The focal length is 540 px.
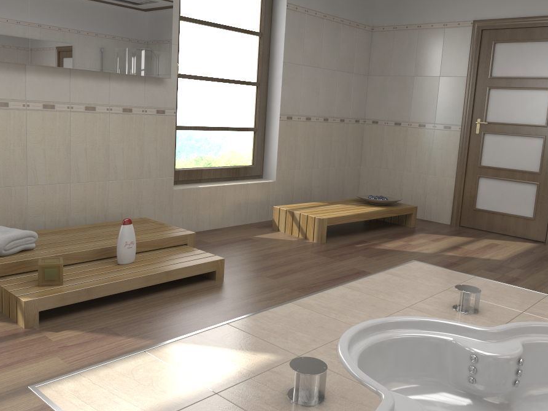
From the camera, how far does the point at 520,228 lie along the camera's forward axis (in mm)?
5378

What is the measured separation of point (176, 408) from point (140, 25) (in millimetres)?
2930

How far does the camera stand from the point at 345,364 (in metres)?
2.43

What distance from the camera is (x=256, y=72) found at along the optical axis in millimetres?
5317

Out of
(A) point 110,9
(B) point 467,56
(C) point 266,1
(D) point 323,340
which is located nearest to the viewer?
(D) point 323,340

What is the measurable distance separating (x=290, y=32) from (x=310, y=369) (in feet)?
13.0

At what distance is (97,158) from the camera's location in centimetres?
402

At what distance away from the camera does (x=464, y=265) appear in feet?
14.0

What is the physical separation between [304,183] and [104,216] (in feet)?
7.76

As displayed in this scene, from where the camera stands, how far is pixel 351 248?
181 inches

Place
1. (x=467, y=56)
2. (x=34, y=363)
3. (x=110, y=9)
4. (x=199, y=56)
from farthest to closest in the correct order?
(x=467, y=56)
(x=199, y=56)
(x=110, y=9)
(x=34, y=363)

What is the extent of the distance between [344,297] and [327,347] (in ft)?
2.45

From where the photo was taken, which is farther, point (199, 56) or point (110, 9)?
point (199, 56)

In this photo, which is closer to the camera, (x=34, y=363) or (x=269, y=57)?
(x=34, y=363)

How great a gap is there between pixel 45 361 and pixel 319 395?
1.16m

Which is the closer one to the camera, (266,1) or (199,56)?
(199,56)

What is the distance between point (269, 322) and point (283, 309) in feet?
0.71

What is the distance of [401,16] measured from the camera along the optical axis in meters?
6.04

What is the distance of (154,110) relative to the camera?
4.31 metres

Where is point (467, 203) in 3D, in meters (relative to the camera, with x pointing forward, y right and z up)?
(5.72, 2.05, 0.02)

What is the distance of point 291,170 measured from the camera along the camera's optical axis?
5649mm

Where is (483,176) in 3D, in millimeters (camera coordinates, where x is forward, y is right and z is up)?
(5578, 2157, 301)

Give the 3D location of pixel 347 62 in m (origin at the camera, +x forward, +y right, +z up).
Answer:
(6.04, 0.82, 1.60)
